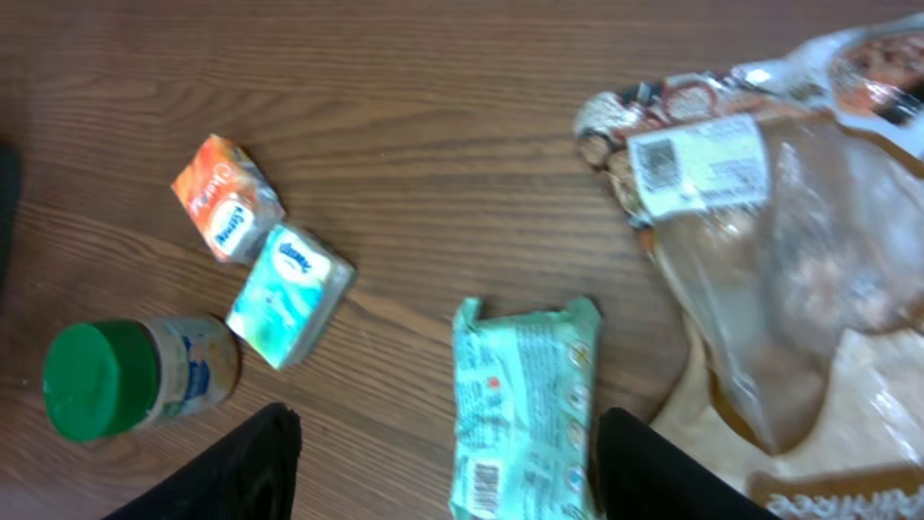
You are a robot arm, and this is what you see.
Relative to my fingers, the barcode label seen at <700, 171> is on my right.
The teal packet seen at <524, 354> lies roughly 12.8 centimetres from the fingertips.
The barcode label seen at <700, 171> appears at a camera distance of 19.0 centimetres.
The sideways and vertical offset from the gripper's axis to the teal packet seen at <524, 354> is 3.1 centimetres right and 6.0 centimetres down.
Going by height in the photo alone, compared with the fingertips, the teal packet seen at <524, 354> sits higher.
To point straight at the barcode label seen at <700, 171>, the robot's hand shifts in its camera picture up.
